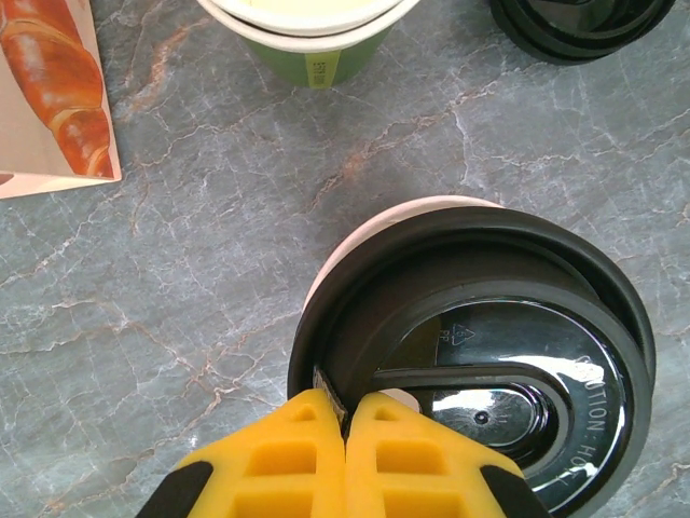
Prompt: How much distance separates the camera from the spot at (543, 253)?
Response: 9.5 centimeters

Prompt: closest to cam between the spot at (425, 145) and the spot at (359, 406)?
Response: the spot at (359, 406)

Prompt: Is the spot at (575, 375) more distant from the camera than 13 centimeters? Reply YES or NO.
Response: NO

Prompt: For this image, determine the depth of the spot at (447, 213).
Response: 9.4 centimeters

